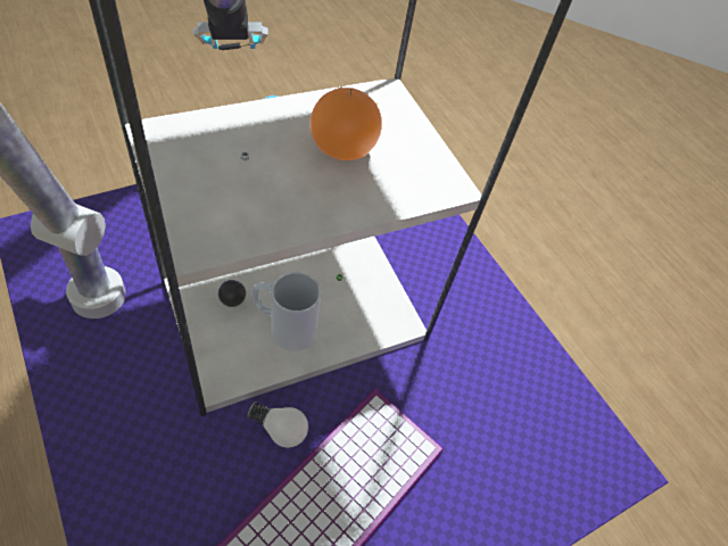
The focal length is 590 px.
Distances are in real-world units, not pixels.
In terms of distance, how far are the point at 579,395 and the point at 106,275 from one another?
2.450 ft

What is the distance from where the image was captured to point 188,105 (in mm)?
2461

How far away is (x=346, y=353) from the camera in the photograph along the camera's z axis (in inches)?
35.29

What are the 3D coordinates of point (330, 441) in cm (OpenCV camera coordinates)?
(-4.6, 23.3, 81.2)

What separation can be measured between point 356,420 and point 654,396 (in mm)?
1446

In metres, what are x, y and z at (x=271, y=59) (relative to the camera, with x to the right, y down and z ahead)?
(-0.428, -0.984, 2.718)

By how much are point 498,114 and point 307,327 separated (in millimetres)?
2128

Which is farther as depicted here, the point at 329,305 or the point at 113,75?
the point at 329,305

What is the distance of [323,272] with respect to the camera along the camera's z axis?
3.219 ft

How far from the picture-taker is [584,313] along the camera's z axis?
6.798ft

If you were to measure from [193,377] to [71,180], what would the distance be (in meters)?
1.713

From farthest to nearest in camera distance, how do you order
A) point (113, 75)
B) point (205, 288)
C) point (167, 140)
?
point (205, 288), point (167, 140), point (113, 75)

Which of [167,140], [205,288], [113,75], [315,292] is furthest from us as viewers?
[205,288]

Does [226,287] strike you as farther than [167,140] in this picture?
Yes

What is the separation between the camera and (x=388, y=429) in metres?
0.834

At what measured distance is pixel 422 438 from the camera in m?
0.832

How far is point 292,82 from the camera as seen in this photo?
103.86 inches

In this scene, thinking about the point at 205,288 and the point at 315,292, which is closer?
the point at 315,292

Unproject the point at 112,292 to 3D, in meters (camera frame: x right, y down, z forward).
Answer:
(-0.380, 0.030, 0.888)

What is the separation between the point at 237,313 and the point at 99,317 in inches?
8.10

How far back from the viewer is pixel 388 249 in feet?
3.447

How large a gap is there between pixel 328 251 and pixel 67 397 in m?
0.450

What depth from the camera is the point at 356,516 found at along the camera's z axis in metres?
0.761
